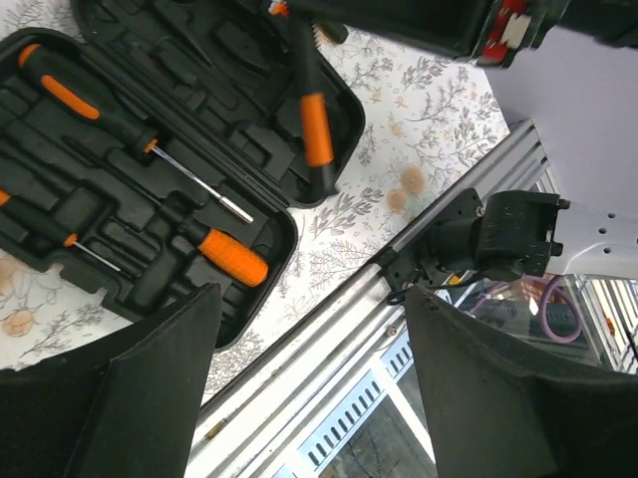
Operator: Where is the screwdriver seen at 90,99 left-right relative to the gripper fingers, and how far?
[a] right by 0.161 m [b] left by 0.161 m
Robot: b
Operator: Is the tool case seen at 202,69 less than 0.1 m away from the gripper tips or not?
[a] Yes [b] No
Robot: b
Operator: How far forward, along the gripper's axis, is the screwdriver seen at 90,99 from the tips of the jaws?
[a] 0.037 m [b] 0.017 m [c] 0.174 m [d] 0.080 m
Robot: c
